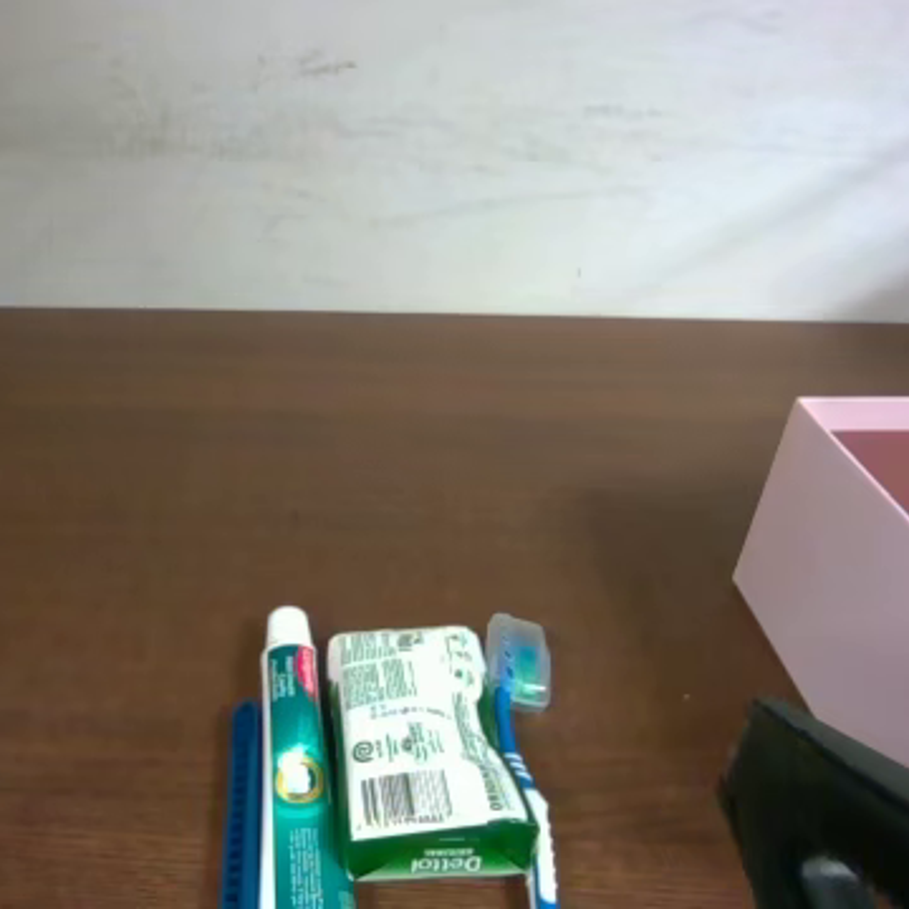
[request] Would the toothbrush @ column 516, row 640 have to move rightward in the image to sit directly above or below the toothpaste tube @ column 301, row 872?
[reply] no
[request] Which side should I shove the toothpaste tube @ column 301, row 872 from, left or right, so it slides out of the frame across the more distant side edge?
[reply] left
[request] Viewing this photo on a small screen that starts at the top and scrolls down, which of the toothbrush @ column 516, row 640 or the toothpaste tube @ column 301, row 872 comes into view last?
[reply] the toothpaste tube
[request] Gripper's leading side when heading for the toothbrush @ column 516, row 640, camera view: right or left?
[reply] right
